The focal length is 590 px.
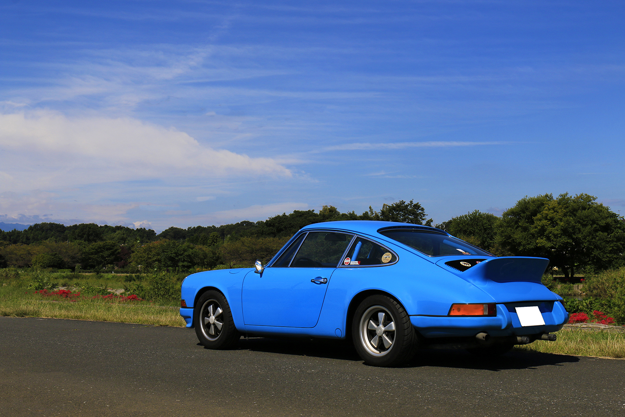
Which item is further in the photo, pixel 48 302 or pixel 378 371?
pixel 48 302

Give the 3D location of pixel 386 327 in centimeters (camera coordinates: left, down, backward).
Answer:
(-71, 114, -564)

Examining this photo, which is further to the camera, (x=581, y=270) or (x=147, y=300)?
(x=581, y=270)

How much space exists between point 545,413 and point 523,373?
158 cm

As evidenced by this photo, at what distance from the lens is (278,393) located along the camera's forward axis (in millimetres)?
4605

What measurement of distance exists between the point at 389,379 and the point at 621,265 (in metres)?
57.3

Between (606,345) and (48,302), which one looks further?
(48,302)

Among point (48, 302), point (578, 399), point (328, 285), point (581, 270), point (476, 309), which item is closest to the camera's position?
point (578, 399)

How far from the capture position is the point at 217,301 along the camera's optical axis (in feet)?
24.4

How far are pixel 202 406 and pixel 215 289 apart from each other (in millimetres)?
3381

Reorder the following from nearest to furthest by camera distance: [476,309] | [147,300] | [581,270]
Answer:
[476,309], [147,300], [581,270]

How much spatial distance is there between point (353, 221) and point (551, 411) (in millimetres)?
3246

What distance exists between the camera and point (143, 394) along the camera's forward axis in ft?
15.2

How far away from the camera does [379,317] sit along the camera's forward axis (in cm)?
572

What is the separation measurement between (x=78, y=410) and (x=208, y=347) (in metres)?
3.23

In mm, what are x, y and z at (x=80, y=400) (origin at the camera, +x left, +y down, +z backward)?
(1767, 1457, -4465)

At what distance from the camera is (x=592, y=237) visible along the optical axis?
55875 millimetres

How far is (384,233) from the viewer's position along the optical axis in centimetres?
632

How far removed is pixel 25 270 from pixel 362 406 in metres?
53.5

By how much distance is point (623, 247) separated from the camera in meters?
55.2

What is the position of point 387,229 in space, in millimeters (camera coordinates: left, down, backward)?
(-820, 234, -6398)

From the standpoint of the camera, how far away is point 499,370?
5.65 meters

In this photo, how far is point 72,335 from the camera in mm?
8836
